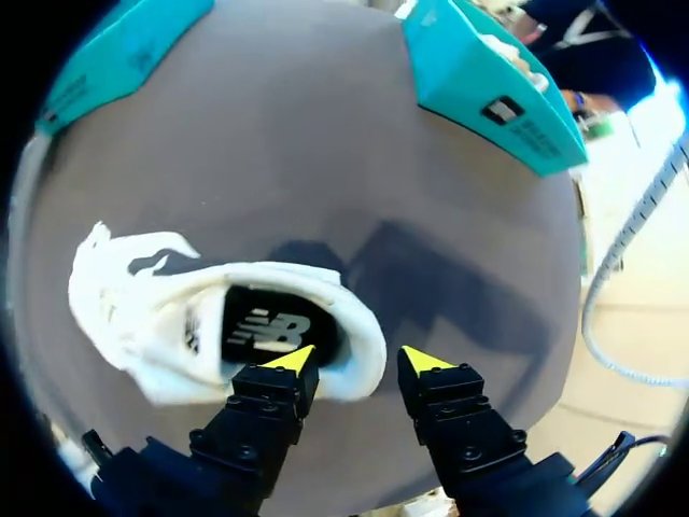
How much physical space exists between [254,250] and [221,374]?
0.110m

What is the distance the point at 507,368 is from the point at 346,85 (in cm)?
48.7

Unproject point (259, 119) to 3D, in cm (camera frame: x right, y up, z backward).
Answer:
(-10.3, 15.1, -18.3)

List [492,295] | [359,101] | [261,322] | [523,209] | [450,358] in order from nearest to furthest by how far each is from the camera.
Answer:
[261,322], [359,101], [450,358], [492,295], [523,209]

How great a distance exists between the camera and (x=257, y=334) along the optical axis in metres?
0.144

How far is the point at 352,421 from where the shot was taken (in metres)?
0.207

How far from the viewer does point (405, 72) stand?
0.248m

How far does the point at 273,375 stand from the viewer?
0.082 m

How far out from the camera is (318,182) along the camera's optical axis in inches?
8.02

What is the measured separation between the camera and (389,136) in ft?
0.759

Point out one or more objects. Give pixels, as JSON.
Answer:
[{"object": "shoe", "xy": [140, 313]}]

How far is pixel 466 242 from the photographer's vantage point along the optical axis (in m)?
0.263

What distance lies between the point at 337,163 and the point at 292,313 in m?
0.150

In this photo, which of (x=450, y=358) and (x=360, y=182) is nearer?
(x=360, y=182)

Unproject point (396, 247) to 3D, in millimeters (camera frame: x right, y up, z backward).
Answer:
(38, 18, -228)

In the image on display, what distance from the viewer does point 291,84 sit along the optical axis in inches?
7.62

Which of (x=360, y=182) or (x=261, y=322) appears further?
(x=360, y=182)

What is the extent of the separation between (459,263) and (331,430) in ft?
0.803
